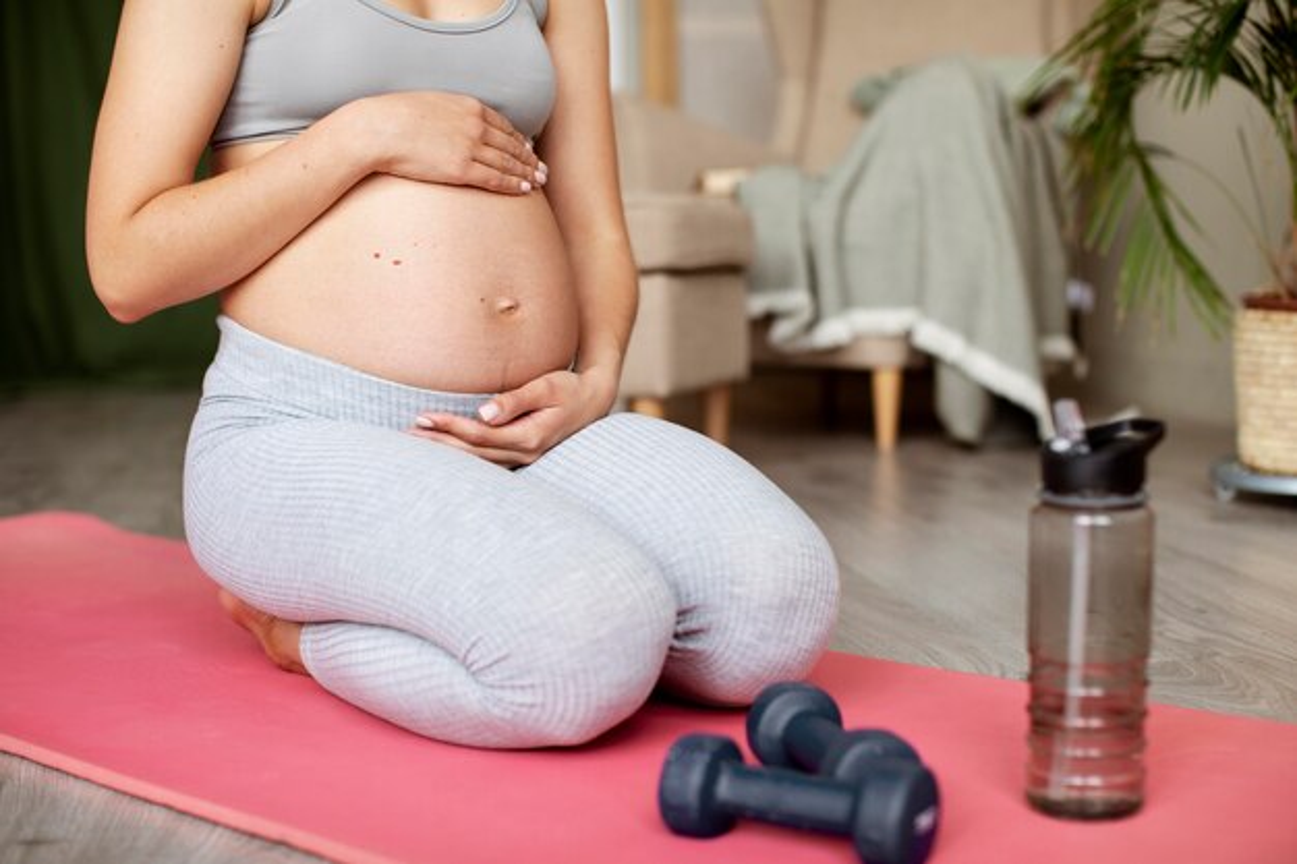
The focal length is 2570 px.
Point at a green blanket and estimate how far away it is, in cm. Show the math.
Pixel: (927, 241)
Edge pixels: (844, 154), (1051, 432)
Span in pixels = √((1051 − 844)² + (432 − 154)²) = 347 px
Real span ≈ 48.5 cm
Distance = focal length × real span ÷ span in pixels = 2570 × 48.5 ÷ 347 = 359.2 cm
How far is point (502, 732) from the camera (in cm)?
179.9
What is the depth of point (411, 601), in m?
1.80
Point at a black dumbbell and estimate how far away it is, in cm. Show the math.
Pixel: (815, 734)
Edge pixels: (748, 713), (916, 763)
Span in pixels = √((916 − 748)² + (763 − 713)²) = 175 px
Real span ≈ 11.8 cm
Distance = focal length × real span ÷ span in pixels = 2570 × 11.8 ÷ 175 = 173.3 cm
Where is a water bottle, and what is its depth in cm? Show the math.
Pixel: (1088, 620)
Edge pixels: (1084, 815), (1101, 425)
Span in pixels = √((1101 − 1084)² + (815 − 425)²) = 390 px
Real span ≈ 24.6 cm
Distance = focal length × real span ÷ span in pixels = 2570 × 24.6 ÷ 390 = 162.1 cm
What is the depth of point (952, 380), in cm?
354.3
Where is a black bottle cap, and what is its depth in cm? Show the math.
Pixel: (1101, 461)
Edge pixels: (1041, 479), (1165, 432)
Span in pixels = √((1165 − 1041)² + (479 − 432)²) = 133 px
Real span ≈ 8.3 cm
Distance = focal length × real span ÷ span in pixels = 2570 × 8.3 ÷ 133 = 160.4 cm
